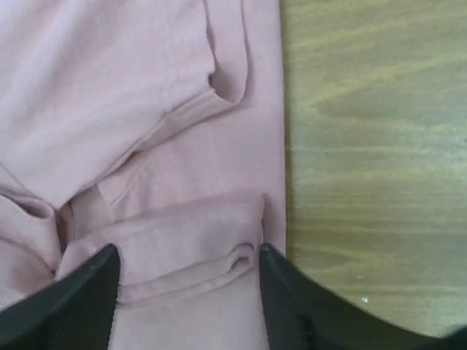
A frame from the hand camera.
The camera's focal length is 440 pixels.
**Give the straight-line distance between the cloth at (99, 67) and the tool tip.**
approx 13.1 centimeters

